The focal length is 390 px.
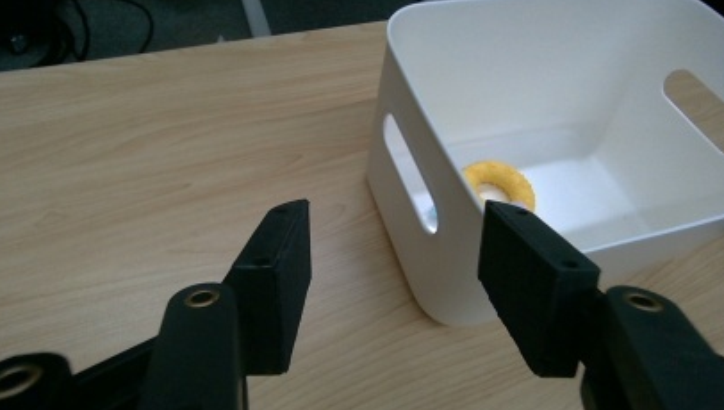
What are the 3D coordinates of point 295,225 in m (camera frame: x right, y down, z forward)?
(-0.015, 0.005, 0.090)

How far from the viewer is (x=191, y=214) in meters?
0.310

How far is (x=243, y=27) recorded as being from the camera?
4.562ft

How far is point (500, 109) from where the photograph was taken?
361 millimetres

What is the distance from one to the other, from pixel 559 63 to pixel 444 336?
24.8cm

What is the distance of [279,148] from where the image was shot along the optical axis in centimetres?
35.6

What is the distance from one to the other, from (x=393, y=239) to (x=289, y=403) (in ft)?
0.439

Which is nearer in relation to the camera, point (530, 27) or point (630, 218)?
point (530, 27)

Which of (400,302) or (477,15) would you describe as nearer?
(477,15)

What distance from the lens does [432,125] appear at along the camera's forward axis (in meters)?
0.188

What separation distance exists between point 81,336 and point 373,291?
20.2cm

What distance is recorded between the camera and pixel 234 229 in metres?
0.308

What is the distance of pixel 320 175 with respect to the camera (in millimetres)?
346

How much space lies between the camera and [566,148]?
39.0cm

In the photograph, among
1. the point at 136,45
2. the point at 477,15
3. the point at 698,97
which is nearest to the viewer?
the point at 477,15

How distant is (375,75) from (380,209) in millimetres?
185

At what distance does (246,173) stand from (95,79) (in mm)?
186

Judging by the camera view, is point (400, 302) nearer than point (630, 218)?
Yes

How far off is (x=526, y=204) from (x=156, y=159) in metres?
0.321

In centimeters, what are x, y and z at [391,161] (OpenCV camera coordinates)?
(1.9, -2.9, 25.5)

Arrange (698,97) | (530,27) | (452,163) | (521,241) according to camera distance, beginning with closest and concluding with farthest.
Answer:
(521,241) < (452,163) < (530,27) < (698,97)

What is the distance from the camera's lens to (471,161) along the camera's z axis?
0.365 m

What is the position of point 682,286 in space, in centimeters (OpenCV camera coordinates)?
(27.7, 7.0, 33.4)
